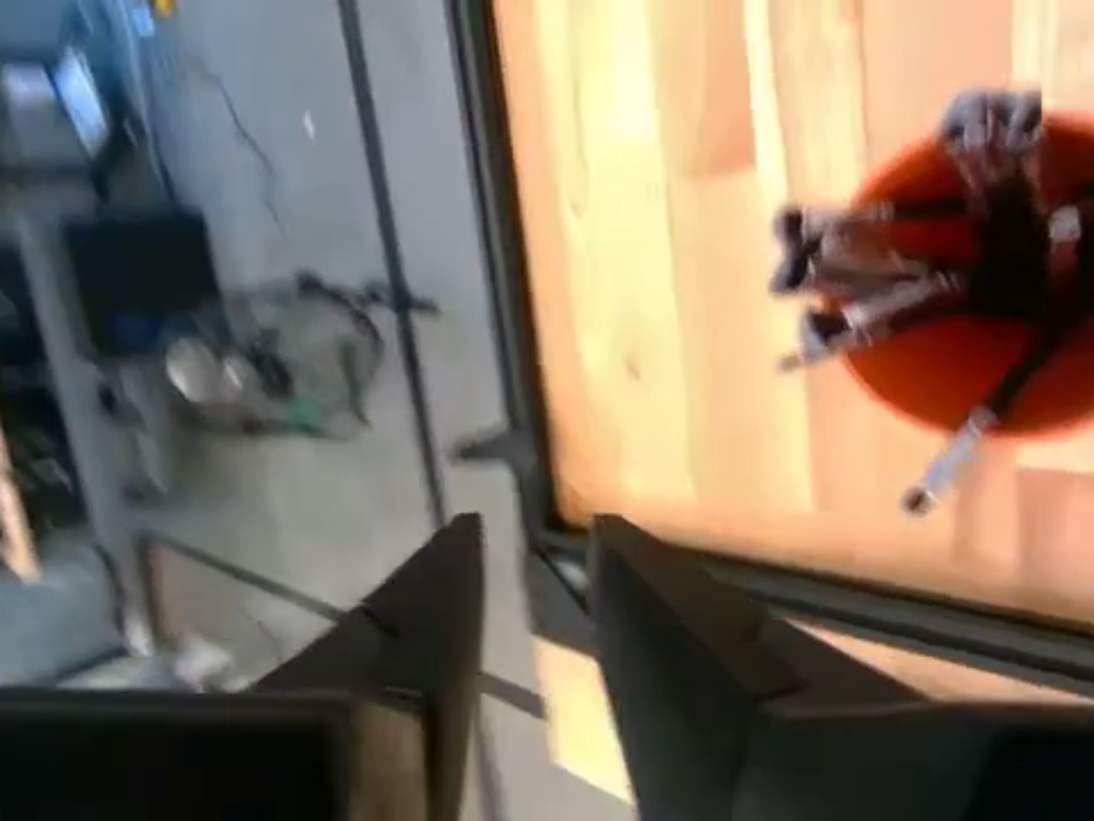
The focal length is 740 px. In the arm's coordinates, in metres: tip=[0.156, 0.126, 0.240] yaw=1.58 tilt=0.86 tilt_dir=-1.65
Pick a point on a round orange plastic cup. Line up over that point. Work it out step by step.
Round orange plastic cup: at (1006, 343)
Spot straight below the gripper: (917, 383)
Offset right in the picture ≈ 0.015 m
Offset up in the picture ≈ 0.012 m
Picture right, in the arm's axes = (cos(yaw), sin(yaw)) = (cos(1.58), sin(1.58)) = (-0.009, 1.000)
Picture up, in the arm's axes = (-sin(yaw), cos(yaw)) = (-1.000, -0.009)
Move = offset right × picture right + offset up × picture up = 0.015 × (-0.009, 1.000) + 0.012 × (-1.000, -0.009) = (-0.012, 0.015) m
New position = tip + move = (0.156, 0.126) + (-0.012, 0.015) = (0.144, 0.141) m
Distance to move = √((-0.012)² + 0.015²) = 0.019 m
Lined up before moving (within 0.02 m)? 0.019 < 0.02, so yes
